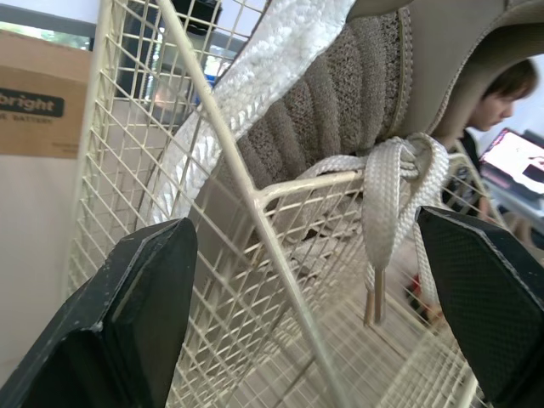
**Question:** Distance from camera to pixel [178, 246]: does it exceed 4.5 cm?
**Answer:** Yes

**Question:** Please determine how far apart pixel [40, 155] and pixel [493, 270] are. [centimetres]
**Answer:** 39

**Question:** Estimate how far from the lens pixel [514, 365] is. [centimetres]
**Answer:** 6

